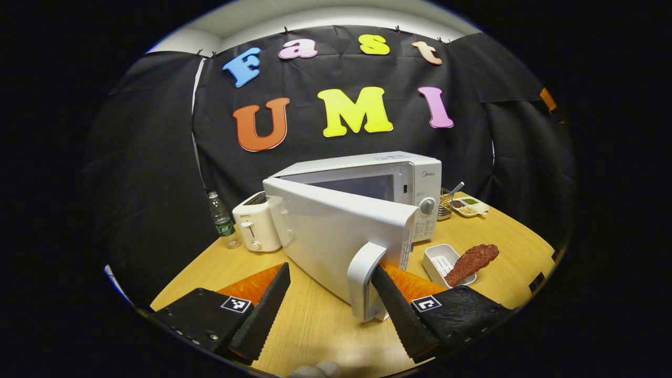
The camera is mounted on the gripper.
Give the 3D distance separating the white toaster located at (256,228) and the white microwave located at (388,181). (in cm) Roughly is fine. around 38 centimetres
Check whether the distance from the camera to the white microwave located at (388,181) is below 70 centimetres. Answer yes or no. yes
Determine whether the white toaster located at (256,228) is positioned at a distance of less than 26 centimetres from the camera. Answer yes or no. no
What's the range from the camera to the door handle located at (362,281)? (in cm) Roughly is fine. around 12 centimetres
Depth check: is the surface at (289,76) in front of the divided dish located at (470,205) from the camera's point of view? Answer yes or no. no
From the camera, how far is the surface at (343,297)? (in cm) Roughly is fine. around 24 centimetres
